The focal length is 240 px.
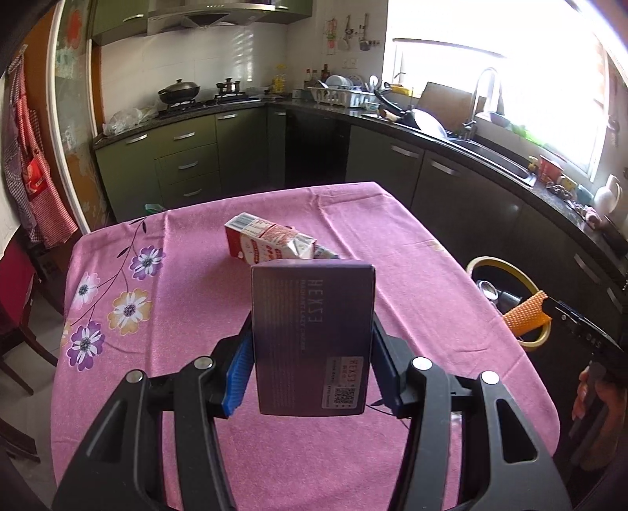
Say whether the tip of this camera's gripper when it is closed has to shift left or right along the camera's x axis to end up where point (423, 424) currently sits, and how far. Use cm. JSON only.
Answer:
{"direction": "right", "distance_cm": 3.0}

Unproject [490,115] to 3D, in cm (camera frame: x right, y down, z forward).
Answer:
(91.7, -72.8, 80.9)

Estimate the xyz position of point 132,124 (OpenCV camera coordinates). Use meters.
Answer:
(-1.259, -0.940, 1.150)

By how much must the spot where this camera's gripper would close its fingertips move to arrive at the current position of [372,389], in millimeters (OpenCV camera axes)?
(56, 85, 62)

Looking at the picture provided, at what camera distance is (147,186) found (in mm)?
1316

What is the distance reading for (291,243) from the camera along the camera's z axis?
0.261m

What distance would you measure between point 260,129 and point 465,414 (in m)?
1.876

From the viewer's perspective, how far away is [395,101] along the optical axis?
1218 mm

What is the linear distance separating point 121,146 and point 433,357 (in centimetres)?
175.5

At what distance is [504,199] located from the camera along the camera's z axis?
55.5cm

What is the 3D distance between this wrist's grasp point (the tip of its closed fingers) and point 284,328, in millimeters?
40

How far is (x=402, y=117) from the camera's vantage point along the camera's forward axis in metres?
0.893

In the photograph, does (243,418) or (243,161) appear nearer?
(243,418)

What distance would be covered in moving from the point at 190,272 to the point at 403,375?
290 millimetres

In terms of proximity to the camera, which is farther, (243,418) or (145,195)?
(145,195)

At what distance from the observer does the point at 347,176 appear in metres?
1.140

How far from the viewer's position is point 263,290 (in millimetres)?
94

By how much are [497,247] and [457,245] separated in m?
0.165

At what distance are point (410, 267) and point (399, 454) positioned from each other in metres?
0.240

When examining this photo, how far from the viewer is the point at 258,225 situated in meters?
0.284

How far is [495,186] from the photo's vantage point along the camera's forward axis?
1.857ft

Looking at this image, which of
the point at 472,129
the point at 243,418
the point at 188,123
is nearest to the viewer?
the point at 243,418

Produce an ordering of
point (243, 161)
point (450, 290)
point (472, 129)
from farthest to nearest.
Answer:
point (243, 161) > point (472, 129) > point (450, 290)

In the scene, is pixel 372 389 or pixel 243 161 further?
pixel 243 161

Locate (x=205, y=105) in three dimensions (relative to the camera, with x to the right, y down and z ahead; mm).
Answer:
(-751, -1085, 1349)

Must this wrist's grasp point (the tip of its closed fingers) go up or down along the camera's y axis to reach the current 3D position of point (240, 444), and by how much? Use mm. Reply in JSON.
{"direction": "down", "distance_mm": 117}

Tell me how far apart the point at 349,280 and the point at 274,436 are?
158 millimetres
